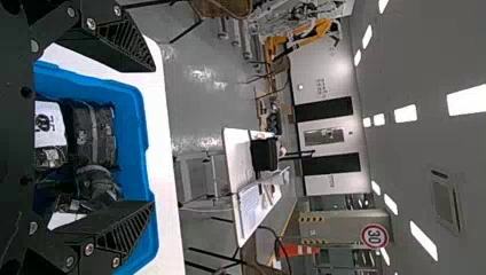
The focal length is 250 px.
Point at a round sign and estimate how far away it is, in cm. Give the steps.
Position in the image: (375, 236)
Opposite edges: (361, 236), (387, 236)
Span in pixels = 387 - 361 = 26 px
True span ≈ 43.2 cm
Distance from the camera = focal length × true span / span in pixels = 250 × 43.2 / 26 = 415.4 cm
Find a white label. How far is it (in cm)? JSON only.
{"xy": [51, 123], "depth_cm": 34.5}
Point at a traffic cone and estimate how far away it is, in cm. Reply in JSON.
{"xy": [297, 250], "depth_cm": 460.5}
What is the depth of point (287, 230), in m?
6.385
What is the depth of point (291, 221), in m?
7.144
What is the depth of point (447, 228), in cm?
357.1
